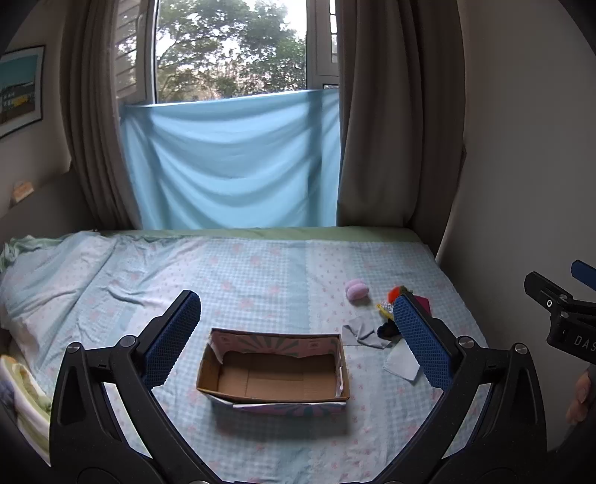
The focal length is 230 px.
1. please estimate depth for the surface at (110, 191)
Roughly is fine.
Approximately 0.98 m.
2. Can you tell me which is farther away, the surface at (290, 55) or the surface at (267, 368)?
The surface at (290, 55).
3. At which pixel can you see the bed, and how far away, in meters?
(261, 268), 0.83 m
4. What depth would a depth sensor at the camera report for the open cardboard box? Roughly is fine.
Approximately 0.48 m.
